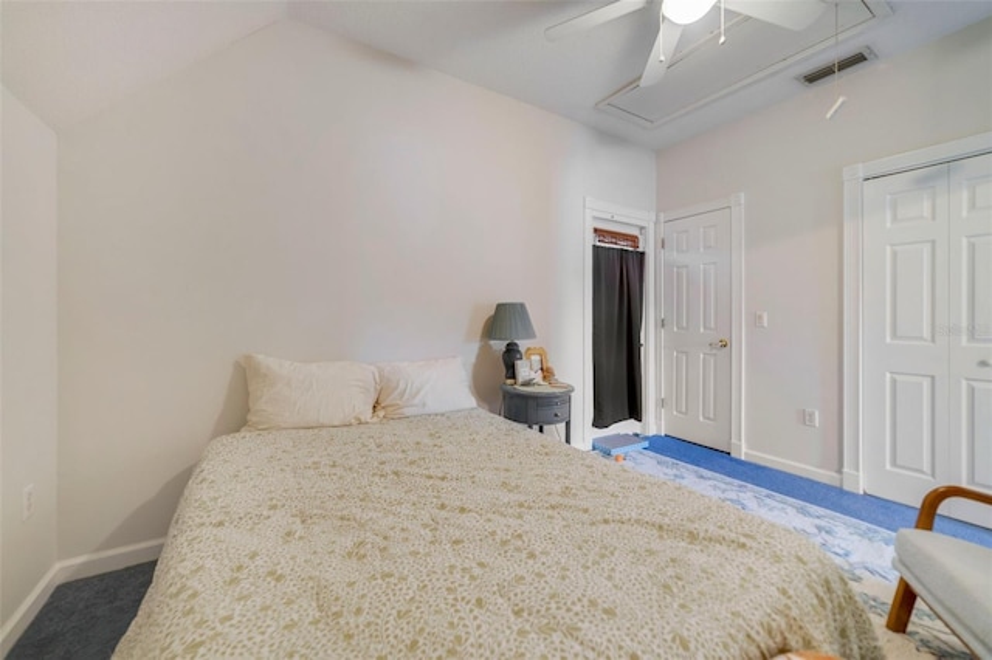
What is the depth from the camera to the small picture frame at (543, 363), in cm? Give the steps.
Edges: (529, 346), (554, 380)
Physical size parallel to the image plane ≈ 30.7 cm
Size in the image = √((554 − 529)² + (380 − 346)²) = 42 px
Focal length ≈ 390 px
Depth = focal length × physical size ÷ size in the image = 390 × 30.7 ÷ 42 = 285.1 cm
